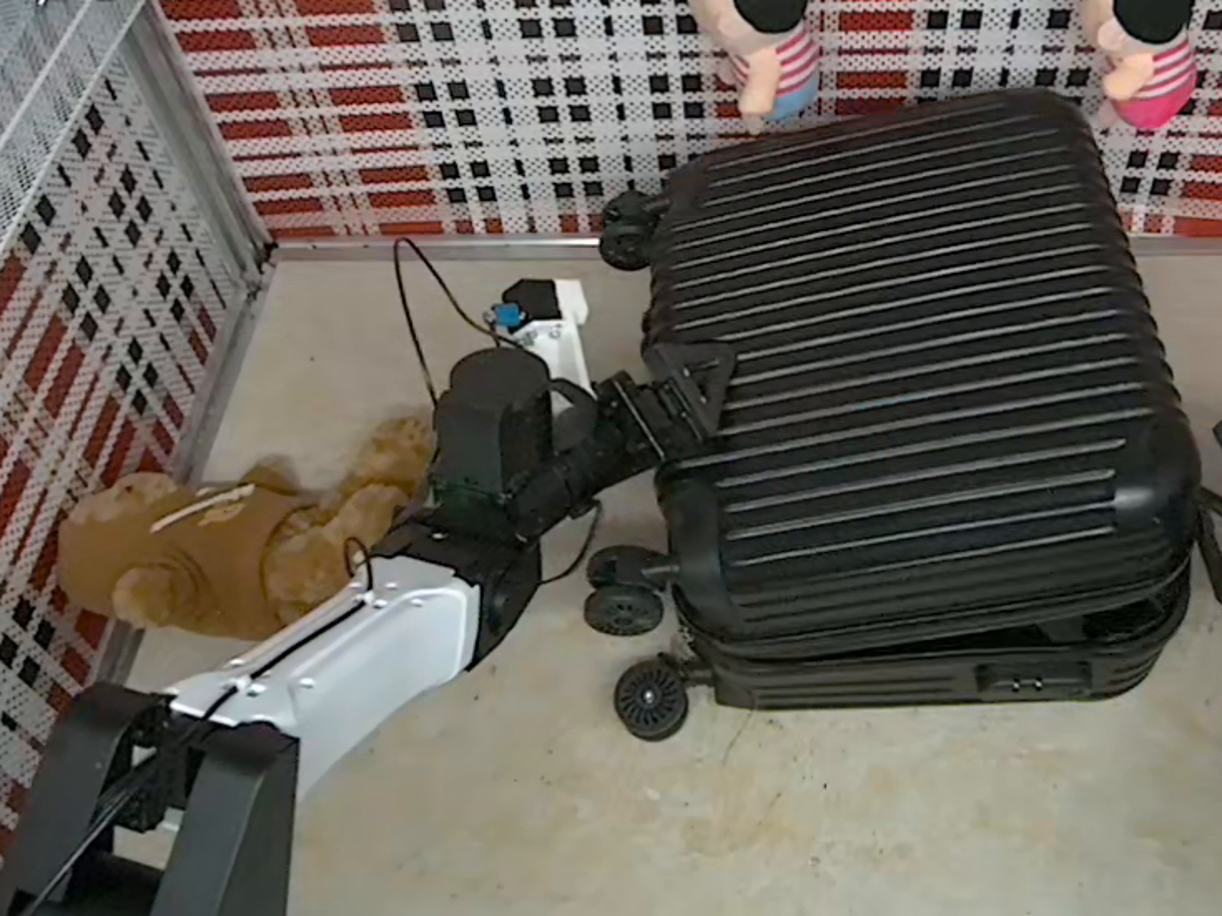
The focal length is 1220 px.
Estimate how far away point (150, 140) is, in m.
1.108
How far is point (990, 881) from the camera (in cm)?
85.0
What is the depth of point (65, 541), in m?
0.937
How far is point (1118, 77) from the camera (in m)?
1.004
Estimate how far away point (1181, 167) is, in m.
1.240
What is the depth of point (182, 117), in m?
1.111
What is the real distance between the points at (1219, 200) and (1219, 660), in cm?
51.6
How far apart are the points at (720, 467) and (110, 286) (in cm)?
60.5
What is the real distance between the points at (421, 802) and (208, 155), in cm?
64.7
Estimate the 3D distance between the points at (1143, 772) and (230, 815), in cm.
66.5
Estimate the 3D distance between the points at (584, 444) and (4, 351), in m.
0.468
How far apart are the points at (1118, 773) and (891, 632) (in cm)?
24.5
